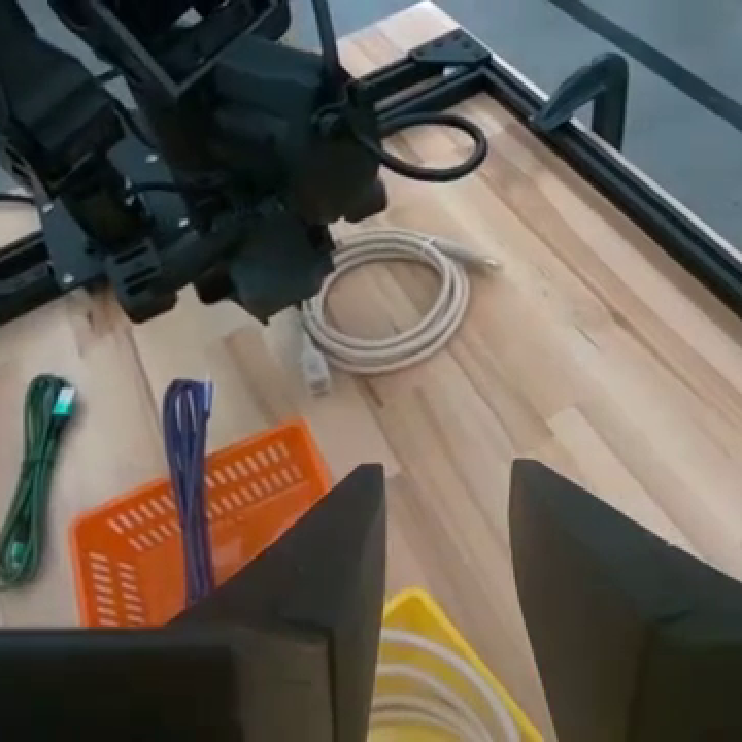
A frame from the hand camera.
<question>Estimate the distance from the fingertips to the yellow basket at (415, 615). Give it in cm. Number only.</question>
<answer>25.0</answer>
<question>I want to know the distance between the gripper fingertips and the orange basket at (266, 475). Give it in cm. Number only.</question>
<answer>33.1</answer>
